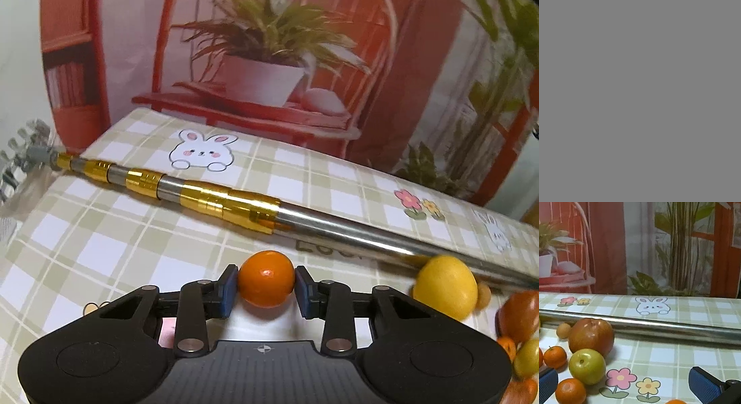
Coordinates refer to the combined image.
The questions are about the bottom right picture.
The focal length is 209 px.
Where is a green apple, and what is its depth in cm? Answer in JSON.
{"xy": [587, 366], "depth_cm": 24.6}
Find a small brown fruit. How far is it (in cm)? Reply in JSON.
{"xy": [563, 330], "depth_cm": 34.8}
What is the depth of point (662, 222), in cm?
56.8
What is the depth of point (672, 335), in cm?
32.4
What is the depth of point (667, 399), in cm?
23.8
